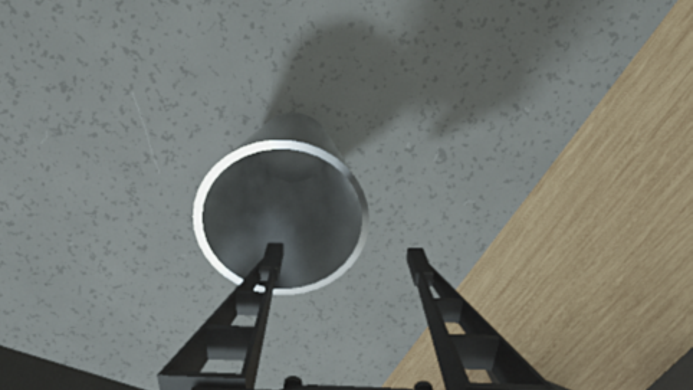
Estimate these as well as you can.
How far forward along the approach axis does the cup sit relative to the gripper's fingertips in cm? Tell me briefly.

Around 4.9 cm to go.

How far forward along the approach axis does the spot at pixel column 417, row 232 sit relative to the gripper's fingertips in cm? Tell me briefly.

Around 8.8 cm to go.

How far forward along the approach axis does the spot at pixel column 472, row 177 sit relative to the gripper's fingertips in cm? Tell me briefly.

Around 9.1 cm to go.

